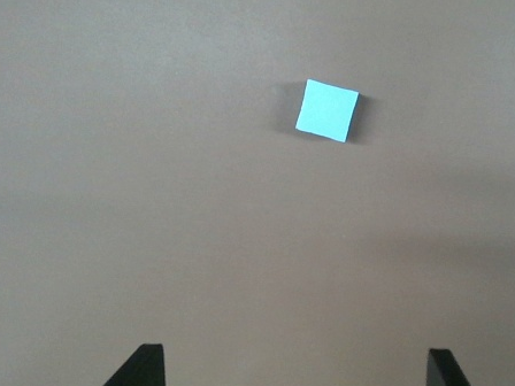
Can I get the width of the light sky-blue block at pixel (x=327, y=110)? That'd be about 5.8 centimeters.
